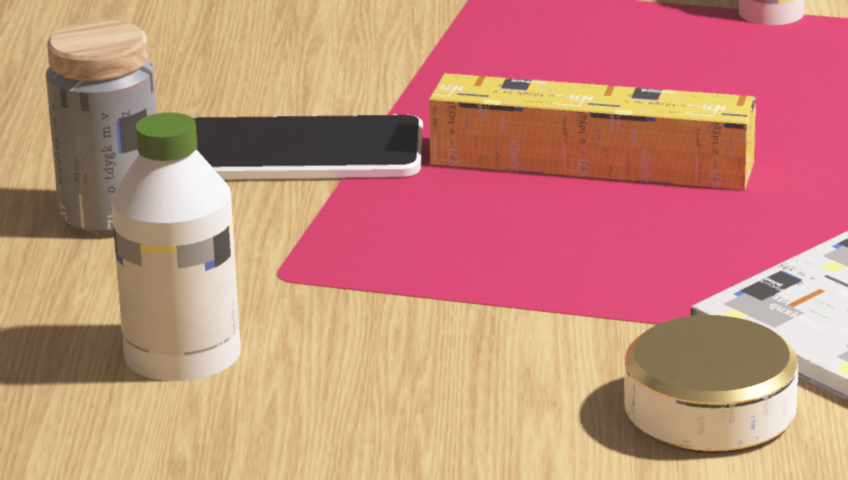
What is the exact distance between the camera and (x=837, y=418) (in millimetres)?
1411

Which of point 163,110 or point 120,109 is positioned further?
point 163,110

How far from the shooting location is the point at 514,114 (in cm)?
165.2

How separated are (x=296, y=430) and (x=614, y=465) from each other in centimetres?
16.1

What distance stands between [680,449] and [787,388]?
60mm

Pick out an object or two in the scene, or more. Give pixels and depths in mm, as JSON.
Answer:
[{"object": "box", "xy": [593, 131], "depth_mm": 1645}, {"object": "bottle", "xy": [175, 256], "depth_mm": 1428}]

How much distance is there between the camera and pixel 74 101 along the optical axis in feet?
5.15

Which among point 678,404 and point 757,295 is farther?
point 757,295

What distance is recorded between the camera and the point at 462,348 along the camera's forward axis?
1484mm

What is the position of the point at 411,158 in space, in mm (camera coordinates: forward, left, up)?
(1670, 7, 48)

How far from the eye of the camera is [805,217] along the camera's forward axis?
1.61 m

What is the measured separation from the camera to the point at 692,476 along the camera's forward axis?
1.37 m

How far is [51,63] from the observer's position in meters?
1.58

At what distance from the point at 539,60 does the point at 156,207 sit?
455 mm

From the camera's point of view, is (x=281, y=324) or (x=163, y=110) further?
(x=163, y=110)

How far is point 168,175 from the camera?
4.667ft

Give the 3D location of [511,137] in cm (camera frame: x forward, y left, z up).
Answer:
(165.9, -5.1, 6.0)

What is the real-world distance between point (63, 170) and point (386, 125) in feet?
0.71
